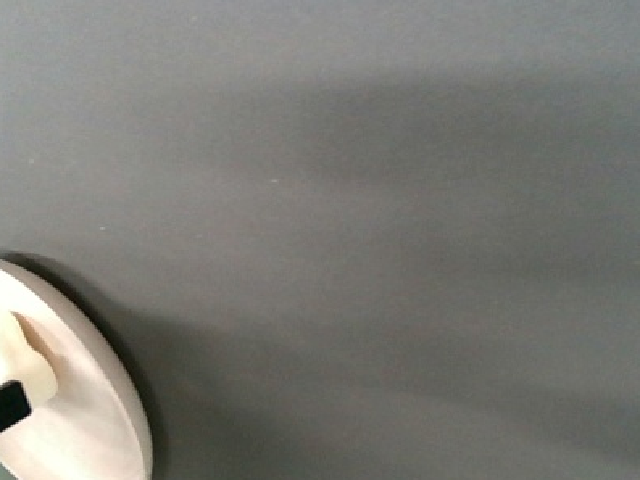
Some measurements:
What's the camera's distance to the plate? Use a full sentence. The distance from the camera to the plate is 15.5 in.
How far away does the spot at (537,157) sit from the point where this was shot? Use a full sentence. The spot at (537,157) sits 7.6 in from the camera.
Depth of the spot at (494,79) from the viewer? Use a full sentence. By my estimate, the spot at (494,79) is 7.5 in from the camera.
